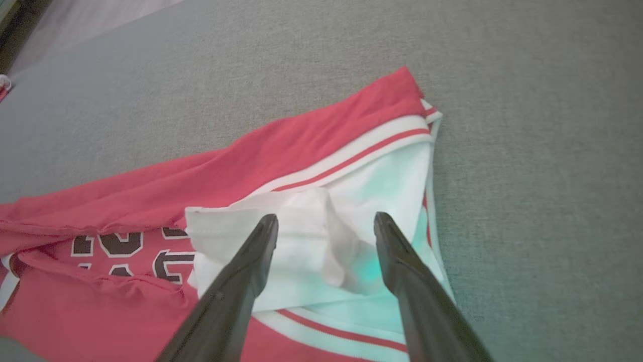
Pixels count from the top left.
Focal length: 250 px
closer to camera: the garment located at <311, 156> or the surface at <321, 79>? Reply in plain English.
That would be the garment located at <311, 156>.
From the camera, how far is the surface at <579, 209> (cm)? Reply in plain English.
12.7 cm.
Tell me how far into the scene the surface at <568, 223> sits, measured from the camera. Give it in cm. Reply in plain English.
12.7 cm from the camera.
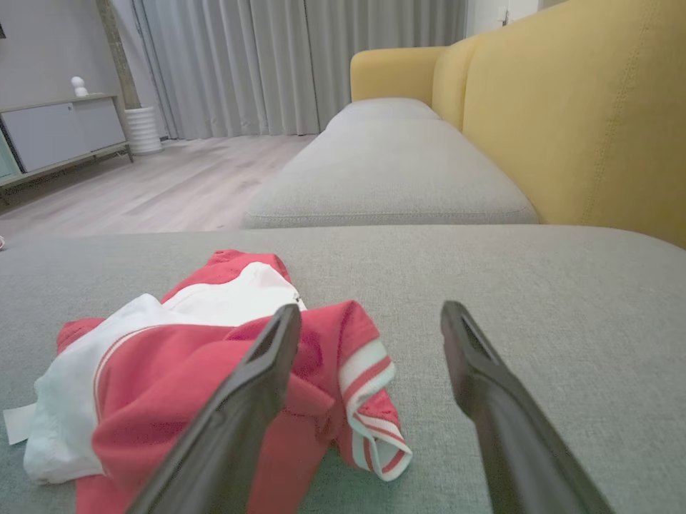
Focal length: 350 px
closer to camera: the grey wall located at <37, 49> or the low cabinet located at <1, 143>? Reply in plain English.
That would be the low cabinet.
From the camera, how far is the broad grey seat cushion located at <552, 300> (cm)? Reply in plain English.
27.7 cm.
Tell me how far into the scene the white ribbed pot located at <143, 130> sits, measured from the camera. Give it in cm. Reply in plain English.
310.7 cm from the camera.
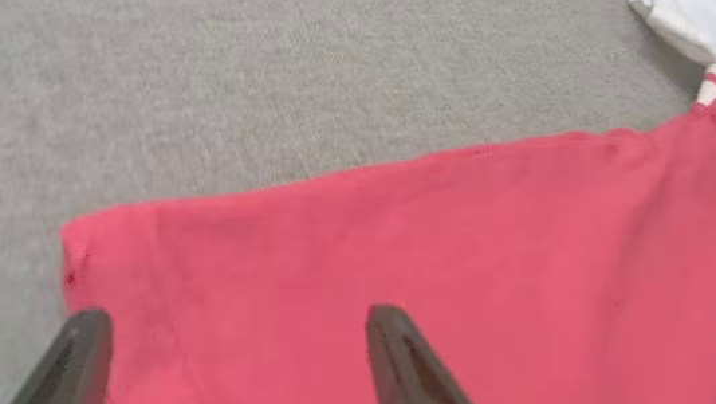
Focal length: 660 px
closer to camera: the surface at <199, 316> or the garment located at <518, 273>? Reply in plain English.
That would be the surface at <199, 316>.
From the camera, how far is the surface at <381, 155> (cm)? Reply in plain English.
21.1 cm.
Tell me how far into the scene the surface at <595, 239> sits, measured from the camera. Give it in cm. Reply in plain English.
23.5 cm from the camera.
